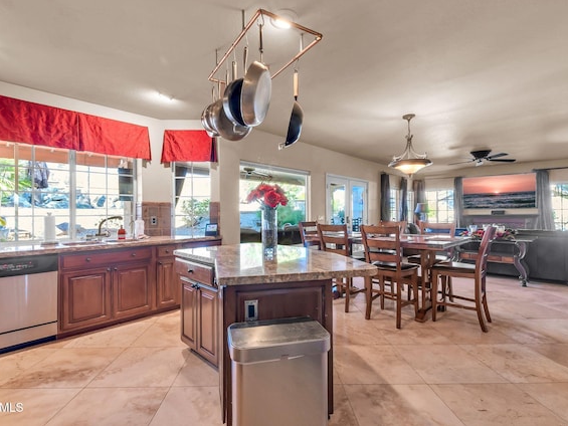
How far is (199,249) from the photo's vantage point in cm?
239

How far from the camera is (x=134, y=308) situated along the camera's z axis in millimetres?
3102

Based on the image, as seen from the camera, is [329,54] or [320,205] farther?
[320,205]

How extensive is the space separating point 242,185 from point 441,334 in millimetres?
3115

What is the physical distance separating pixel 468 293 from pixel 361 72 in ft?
11.5

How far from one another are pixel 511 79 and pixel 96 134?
15.0 feet

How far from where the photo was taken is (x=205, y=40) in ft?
7.27

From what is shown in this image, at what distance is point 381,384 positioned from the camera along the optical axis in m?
2.05

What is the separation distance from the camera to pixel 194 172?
408 cm

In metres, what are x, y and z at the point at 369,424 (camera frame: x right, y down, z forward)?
(0.48, 1.21, 1.67)

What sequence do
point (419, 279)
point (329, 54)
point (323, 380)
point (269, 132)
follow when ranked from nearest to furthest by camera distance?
point (323, 380) → point (329, 54) → point (419, 279) → point (269, 132)

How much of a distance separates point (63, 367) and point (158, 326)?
36.1 inches

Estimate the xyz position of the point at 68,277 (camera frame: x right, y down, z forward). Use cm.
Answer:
(-206, 62, 267)

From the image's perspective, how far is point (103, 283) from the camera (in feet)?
9.43

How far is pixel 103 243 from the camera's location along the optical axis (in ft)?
9.66

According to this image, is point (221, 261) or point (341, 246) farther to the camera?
point (341, 246)

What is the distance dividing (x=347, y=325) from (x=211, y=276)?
6.01ft

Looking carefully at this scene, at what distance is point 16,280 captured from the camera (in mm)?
2416

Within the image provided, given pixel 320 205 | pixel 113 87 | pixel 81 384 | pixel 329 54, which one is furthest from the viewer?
pixel 320 205

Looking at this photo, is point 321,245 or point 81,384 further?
point 321,245

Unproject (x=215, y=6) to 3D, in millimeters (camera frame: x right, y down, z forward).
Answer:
(-445, -1338, 1849)

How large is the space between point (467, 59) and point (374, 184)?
16.4 feet

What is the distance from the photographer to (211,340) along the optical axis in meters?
2.07
